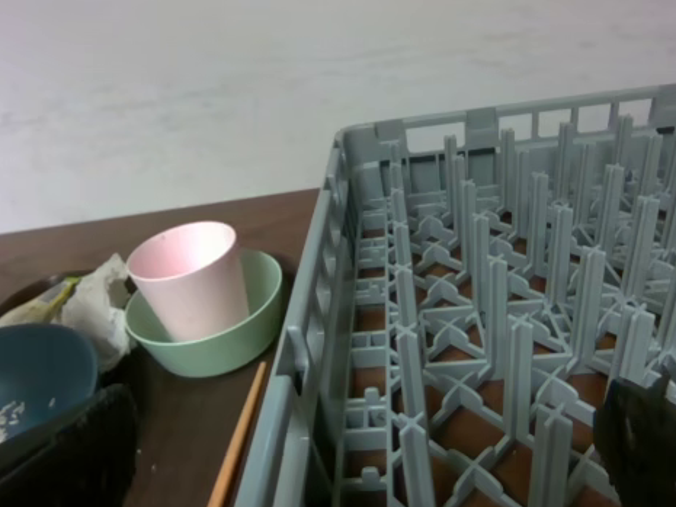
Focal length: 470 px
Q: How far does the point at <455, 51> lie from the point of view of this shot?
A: 0.534 meters
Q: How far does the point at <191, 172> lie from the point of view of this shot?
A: 0.623 meters
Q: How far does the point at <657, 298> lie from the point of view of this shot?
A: 0.315 meters
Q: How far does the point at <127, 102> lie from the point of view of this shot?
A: 0.579 meters
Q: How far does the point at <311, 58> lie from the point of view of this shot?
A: 0.545 meters
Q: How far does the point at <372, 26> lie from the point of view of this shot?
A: 0.525 meters
